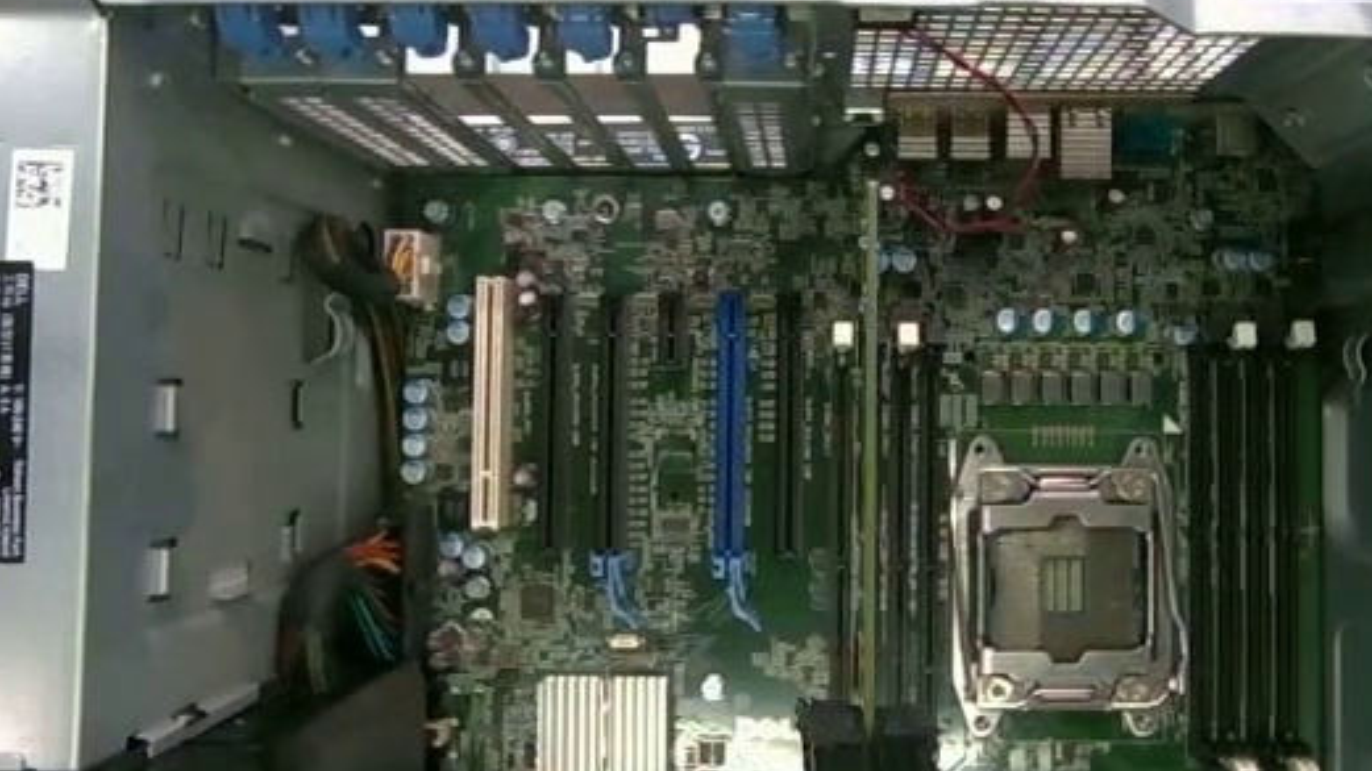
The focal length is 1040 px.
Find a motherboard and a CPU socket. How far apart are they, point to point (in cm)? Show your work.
Motherboard: at (936, 430), depth: about 35.8 cm
CPU socket: at (1065, 606), depth: about 35.5 cm
Gap across the image: about 7.5 cm
Depth gap = 35.8 - 35.5 = 0.3 cm
Total distance = sqrt(gap across the image^2 + depth gap^2) = sqrt(7.5^2 + 0.3^2) = 7.5 cm
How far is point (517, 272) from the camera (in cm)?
36.4
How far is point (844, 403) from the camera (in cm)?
36.0
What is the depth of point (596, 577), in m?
0.358
